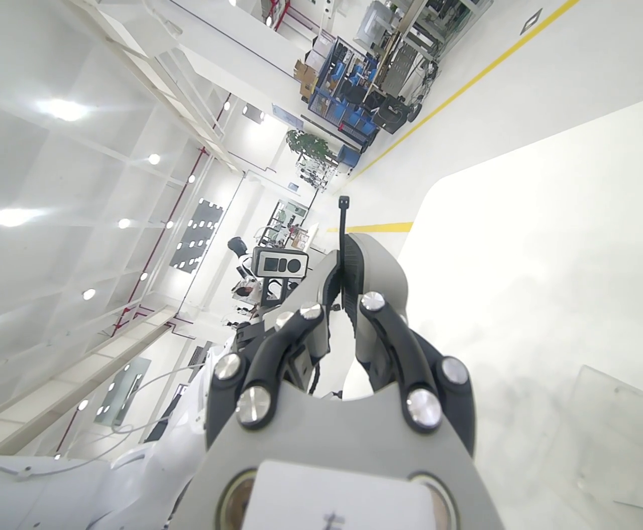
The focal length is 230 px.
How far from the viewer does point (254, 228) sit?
256.89 inches

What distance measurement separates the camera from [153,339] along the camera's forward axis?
5.756 meters

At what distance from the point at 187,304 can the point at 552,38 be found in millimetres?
8029

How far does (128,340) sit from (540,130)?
8.055 m

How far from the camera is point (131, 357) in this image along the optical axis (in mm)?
5325

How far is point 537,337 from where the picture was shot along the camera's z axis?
240mm

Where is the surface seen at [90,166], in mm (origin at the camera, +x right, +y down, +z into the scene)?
(-4282, -1391, 3830)

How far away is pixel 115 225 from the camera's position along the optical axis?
15.489 ft

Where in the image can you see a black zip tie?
(343,225)

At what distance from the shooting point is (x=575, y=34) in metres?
1.219

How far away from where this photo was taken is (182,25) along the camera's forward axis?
11.631 ft

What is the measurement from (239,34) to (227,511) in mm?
5473

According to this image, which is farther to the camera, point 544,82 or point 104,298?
point 104,298

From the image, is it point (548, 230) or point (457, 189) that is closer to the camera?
point (548, 230)

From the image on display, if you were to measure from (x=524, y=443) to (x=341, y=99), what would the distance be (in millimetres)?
5083

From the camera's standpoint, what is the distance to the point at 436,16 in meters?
3.100

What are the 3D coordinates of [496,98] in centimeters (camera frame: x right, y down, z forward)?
(113.0, -108.5, 162.6)

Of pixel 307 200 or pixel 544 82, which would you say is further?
pixel 307 200

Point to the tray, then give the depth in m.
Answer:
(603,427), 0.173 m
